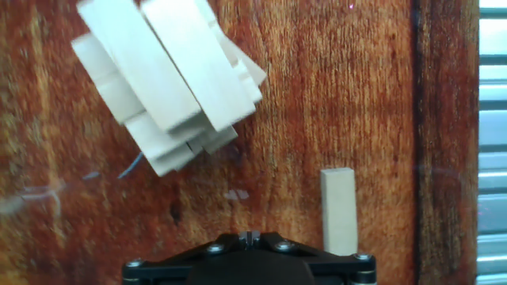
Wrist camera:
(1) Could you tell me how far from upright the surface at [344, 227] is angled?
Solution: 88°
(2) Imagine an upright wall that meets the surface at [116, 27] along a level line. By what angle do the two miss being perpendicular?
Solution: 2°
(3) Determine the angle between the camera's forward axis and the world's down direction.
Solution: 9°
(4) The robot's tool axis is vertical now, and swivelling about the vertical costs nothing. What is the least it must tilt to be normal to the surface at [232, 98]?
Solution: 3°
